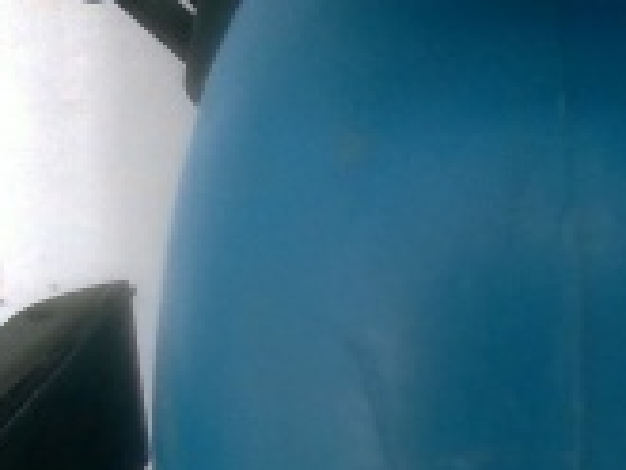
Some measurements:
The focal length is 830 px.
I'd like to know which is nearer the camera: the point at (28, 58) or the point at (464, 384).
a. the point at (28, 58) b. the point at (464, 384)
b.
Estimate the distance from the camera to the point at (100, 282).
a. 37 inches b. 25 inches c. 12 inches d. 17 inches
c.
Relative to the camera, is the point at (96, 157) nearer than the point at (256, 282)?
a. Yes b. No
b.
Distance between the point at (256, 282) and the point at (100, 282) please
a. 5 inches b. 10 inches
b.
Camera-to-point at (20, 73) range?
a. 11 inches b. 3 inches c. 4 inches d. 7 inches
a.
